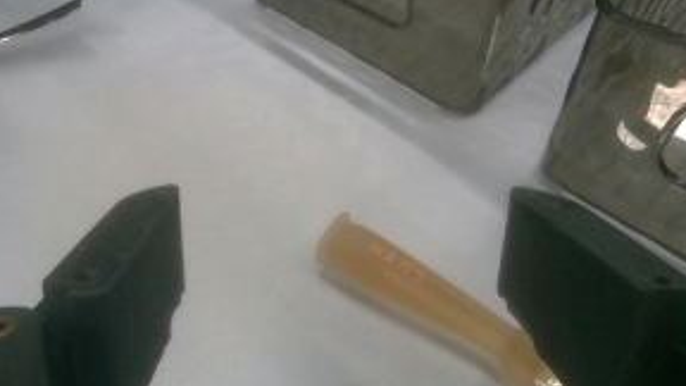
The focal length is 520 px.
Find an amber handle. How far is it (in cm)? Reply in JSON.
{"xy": [422, 287], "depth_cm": 17.0}
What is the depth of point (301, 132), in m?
0.234
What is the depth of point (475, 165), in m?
0.213
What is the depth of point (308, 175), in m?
0.219
